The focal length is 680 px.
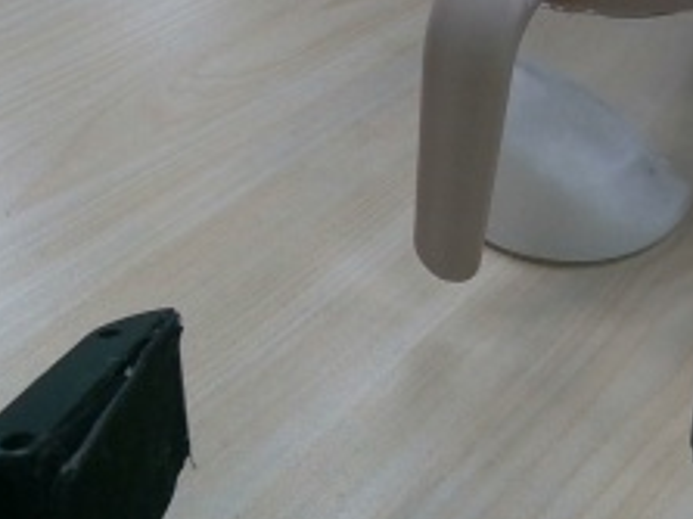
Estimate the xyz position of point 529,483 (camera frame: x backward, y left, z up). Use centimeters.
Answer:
(-14.7, -4.1, -5.0)

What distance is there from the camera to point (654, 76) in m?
0.147

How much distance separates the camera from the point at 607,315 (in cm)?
17.8

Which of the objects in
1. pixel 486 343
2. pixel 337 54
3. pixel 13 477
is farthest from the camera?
pixel 337 54

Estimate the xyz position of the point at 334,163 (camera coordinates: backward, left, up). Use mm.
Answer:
(-231, 4, 32)

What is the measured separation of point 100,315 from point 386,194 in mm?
93

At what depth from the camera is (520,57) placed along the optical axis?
0.149 metres

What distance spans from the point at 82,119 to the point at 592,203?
0.605 feet

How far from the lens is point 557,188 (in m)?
0.171

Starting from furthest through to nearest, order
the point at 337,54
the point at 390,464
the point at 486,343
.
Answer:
1. the point at 337,54
2. the point at 486,343
3. the point at 390,464

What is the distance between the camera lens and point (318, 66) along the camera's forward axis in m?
0.273

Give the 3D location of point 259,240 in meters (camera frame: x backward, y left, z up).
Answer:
(-0.206, 0.026, 0.005)

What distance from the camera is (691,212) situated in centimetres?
20.2

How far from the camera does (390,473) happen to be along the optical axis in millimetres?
151

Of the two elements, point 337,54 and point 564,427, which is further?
point 337,54

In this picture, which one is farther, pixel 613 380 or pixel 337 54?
pixel 337 54

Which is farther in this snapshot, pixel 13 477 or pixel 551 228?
pixel 551 228

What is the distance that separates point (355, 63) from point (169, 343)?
0.206 meters

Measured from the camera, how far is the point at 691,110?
0.520ft

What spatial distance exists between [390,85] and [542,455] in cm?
16.0

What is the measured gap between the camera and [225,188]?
22.4 cm

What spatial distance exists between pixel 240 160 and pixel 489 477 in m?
0.137

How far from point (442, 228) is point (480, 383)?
4.3cm
